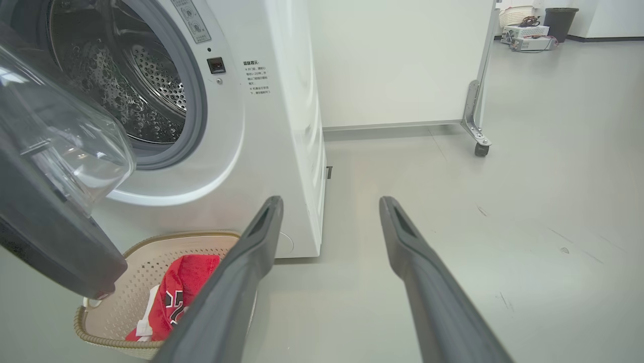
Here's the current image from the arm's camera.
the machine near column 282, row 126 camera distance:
388 mm
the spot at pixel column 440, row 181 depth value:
821 mm
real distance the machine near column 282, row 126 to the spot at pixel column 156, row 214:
343 mm
